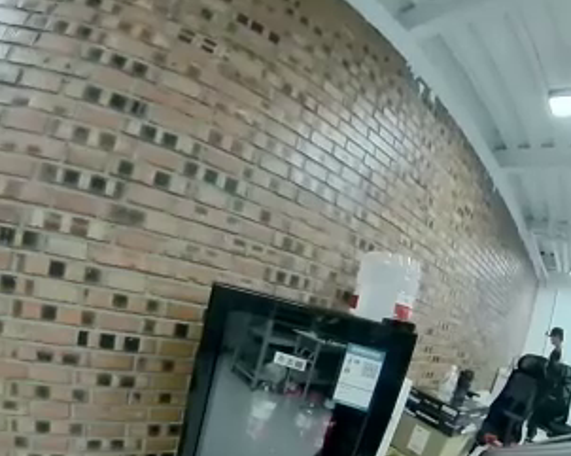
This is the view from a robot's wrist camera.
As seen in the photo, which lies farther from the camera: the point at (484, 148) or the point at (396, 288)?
The point at (484, 148) is further away.

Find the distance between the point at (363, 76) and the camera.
I'd say 1.338 metres.

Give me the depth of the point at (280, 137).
The point at (280, 137) sits about 1.044 metres away.

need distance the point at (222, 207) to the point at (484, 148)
Somewhere around 2.380 metres.

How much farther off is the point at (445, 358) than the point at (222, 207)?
1.024 metres, approximately.

